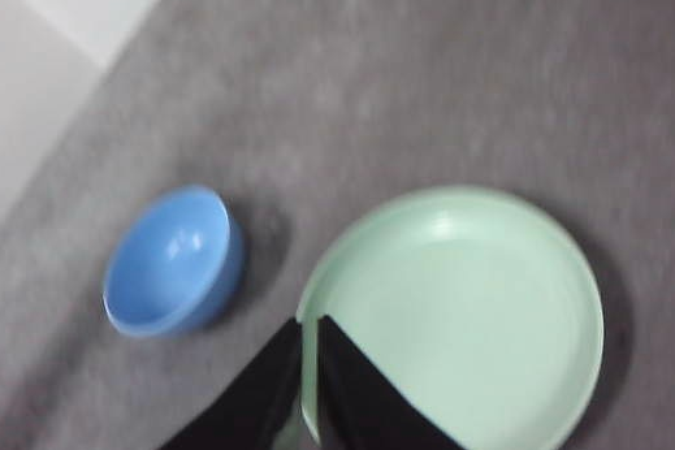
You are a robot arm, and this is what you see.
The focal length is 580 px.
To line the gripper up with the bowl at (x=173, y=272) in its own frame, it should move 12.5 cm to the left and 19.4 cm down.
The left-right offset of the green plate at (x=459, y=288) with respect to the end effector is 10.2 cm to the right.
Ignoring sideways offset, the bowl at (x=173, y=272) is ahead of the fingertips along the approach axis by 38.3 cm.
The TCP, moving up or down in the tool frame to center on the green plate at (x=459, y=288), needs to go 12.8 cm down.
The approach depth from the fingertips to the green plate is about 24.0 cm.
